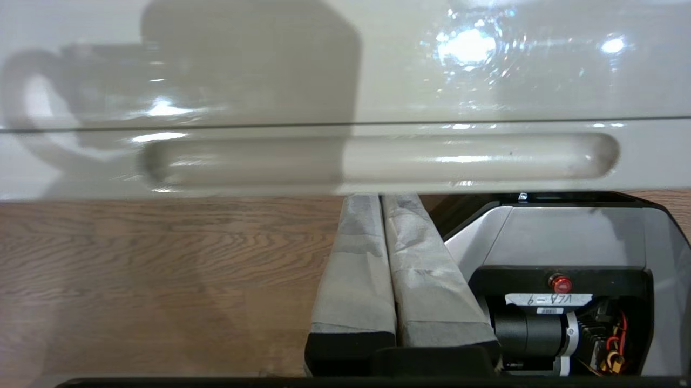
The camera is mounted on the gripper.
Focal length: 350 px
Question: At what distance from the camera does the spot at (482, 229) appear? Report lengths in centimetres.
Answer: roughly 48.1 cm

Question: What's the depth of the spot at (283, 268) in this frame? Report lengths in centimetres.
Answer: roughly 78.1 cm

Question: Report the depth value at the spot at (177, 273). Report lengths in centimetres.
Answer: roughly 79.0 cm

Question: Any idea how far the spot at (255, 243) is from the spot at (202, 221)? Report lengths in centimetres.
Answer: roughly 12.1 cm

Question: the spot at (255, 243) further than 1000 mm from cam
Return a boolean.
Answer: false

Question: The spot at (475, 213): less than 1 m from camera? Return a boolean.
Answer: true

